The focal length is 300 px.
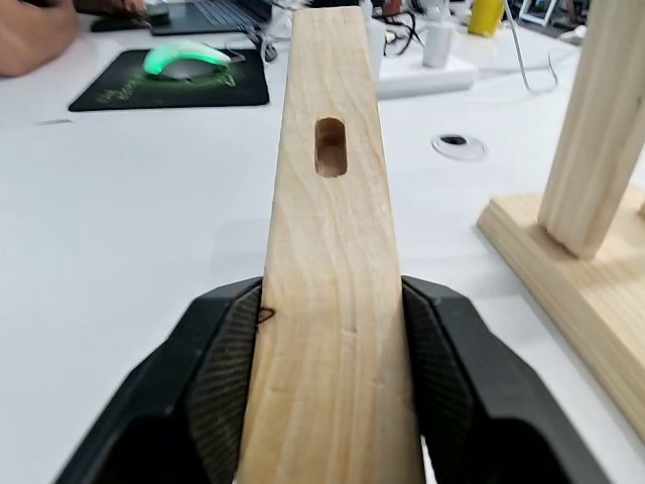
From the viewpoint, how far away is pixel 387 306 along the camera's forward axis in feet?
0.275

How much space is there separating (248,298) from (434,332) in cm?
4.6

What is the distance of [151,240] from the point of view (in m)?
0.224

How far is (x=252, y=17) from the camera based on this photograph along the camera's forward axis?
0.723 metres

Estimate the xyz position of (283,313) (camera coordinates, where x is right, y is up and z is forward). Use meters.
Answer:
(-0.012, -0.013, 0.083)

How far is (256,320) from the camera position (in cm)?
8.4

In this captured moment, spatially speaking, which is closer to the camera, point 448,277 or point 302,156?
point 302,156

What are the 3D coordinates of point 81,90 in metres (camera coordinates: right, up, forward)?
(-0.338, 0.238, 0.415)

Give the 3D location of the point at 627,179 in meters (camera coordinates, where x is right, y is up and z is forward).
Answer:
(0.154, 0.044, 0.156)

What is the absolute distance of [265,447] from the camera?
68mm

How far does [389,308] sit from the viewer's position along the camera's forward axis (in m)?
0.084

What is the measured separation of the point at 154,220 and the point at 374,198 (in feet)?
0.672

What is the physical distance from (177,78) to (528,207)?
493mm

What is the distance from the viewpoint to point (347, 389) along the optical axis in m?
0.074

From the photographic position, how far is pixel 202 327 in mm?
65

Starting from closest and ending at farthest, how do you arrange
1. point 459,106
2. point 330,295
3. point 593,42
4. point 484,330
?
1. point 484,330
2. point 330,295
3. point 593,42
4. point 459,106

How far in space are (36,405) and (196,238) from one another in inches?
5.00

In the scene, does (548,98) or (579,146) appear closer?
(579,146)

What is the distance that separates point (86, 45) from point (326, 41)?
2.284 ft

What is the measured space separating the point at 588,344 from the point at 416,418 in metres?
0.153

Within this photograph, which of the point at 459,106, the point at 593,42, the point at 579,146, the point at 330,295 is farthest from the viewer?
the point at 459,106

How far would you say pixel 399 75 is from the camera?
16.87 inches

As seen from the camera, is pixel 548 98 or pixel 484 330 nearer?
pixel 484 330
